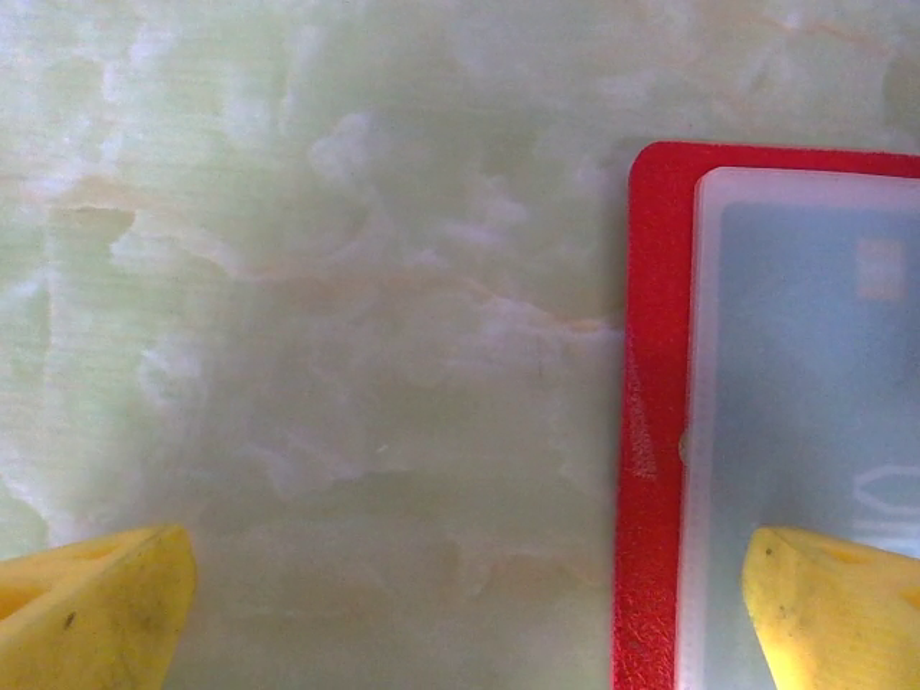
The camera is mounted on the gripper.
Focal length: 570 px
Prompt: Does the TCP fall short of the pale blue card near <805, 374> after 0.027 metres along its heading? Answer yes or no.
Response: no

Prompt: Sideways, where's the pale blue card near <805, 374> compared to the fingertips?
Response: Maybe 6 centimetres to the right.

